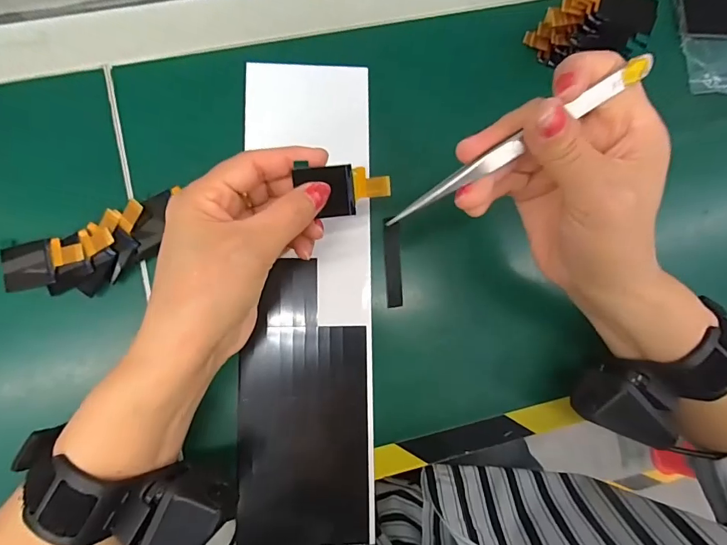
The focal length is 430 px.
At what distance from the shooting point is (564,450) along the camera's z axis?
1.111 meters

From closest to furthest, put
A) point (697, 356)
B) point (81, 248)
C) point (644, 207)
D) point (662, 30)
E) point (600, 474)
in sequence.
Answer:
point (644, 207), point (697, 356), point (81, 248), point (662, 30), point (600, 474)

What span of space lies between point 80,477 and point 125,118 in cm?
21.4

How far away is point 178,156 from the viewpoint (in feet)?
0.931

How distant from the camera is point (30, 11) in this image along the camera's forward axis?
0.907ft

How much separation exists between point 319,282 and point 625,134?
0.185 metres

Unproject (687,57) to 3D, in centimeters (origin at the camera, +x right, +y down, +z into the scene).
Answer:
(24.5, -16.3, 32.4)

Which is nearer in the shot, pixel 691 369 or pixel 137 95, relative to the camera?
pixel 691 369

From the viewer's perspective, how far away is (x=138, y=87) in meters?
0.284

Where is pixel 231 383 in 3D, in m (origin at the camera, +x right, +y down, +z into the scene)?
(-0.083, 0.070, 0.270)

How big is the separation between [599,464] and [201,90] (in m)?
1.201

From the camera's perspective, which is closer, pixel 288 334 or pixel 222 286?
pixel 222 286

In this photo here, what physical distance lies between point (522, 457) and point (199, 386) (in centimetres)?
39.7

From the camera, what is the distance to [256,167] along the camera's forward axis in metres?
0.218

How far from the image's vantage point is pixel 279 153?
220mm

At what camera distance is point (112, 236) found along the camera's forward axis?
0.259m

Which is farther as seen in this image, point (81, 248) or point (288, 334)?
point (288, 334)

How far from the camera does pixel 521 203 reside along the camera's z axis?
0.235 m

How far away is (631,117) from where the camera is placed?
186 millimetres

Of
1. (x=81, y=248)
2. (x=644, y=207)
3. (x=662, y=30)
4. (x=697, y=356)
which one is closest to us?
(x=644, y=207)

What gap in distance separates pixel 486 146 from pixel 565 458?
1159 mm

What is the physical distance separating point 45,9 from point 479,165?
299 millimetres

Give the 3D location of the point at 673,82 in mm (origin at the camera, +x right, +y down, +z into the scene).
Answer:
(243, -149, 336)
